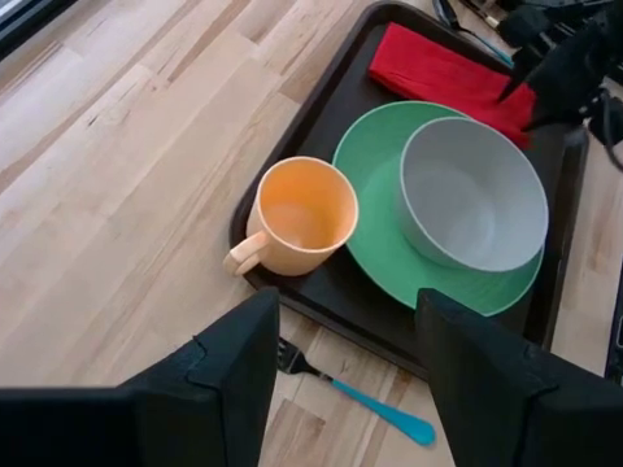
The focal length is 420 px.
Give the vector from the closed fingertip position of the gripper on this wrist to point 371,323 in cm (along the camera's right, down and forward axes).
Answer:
(4.9, 7.0, 30.9)

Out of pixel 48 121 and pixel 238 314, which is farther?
pixel 48 121

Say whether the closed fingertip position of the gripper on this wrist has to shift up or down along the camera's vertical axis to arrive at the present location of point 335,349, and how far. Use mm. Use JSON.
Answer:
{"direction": "down", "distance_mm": 91}

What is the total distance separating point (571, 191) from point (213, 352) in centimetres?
58.4

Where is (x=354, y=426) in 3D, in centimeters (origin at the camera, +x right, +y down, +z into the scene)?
(3.9, 17.6, 38.0)

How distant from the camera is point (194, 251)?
400 millimetres

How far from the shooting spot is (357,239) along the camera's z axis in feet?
1.411

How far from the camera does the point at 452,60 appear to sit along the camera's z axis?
0.575m

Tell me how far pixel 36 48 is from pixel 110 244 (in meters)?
0.229

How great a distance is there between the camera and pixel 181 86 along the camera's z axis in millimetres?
461

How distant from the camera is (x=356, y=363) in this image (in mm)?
401

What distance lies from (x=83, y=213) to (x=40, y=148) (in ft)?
0.257

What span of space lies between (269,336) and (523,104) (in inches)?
23.72

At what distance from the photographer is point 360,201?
0.457 m

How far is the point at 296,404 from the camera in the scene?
37.4 cm

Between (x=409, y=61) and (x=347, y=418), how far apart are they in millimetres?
440

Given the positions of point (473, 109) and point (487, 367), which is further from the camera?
point (473, 109)

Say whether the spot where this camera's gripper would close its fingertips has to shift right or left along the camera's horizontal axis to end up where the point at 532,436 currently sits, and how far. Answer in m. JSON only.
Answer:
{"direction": "right", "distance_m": 0.020}

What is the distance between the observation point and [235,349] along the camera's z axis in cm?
7.1

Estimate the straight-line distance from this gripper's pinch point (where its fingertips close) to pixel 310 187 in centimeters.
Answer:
29.2

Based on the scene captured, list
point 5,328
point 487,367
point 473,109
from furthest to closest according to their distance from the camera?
point 473,109 > point 5,328 > point 487,367

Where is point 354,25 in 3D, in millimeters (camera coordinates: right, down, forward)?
(56, -270, 544)

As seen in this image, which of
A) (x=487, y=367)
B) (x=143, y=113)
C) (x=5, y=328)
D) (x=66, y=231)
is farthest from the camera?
(x=143, y=113)

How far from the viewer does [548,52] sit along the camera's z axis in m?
0.473

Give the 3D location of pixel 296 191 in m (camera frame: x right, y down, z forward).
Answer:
(-0.014, -0.040, 0.401)

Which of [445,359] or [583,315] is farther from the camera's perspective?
[583,315]

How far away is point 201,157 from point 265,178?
0.125 meters
